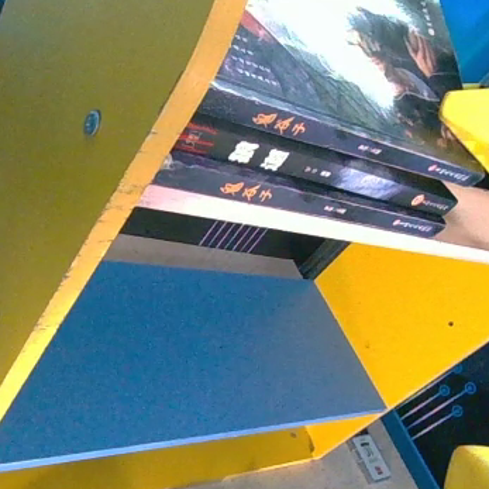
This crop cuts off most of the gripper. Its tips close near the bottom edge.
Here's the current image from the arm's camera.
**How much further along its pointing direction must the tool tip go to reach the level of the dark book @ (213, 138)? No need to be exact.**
approximately 6 inches

